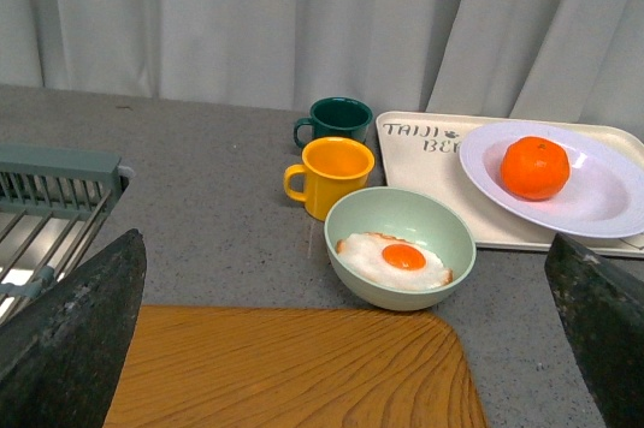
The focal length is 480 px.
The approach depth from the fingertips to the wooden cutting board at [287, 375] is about 15 cm.
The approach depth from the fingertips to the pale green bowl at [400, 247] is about 28 cm.
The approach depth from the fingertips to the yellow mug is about 34 cm.
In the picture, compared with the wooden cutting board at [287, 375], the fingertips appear higher.
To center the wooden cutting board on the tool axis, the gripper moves 2 cm to the left and 25 cm down.
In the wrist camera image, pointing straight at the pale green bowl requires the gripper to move down.
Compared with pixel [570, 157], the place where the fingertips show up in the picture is lower.
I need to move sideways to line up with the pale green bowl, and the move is 9 cm to the right.
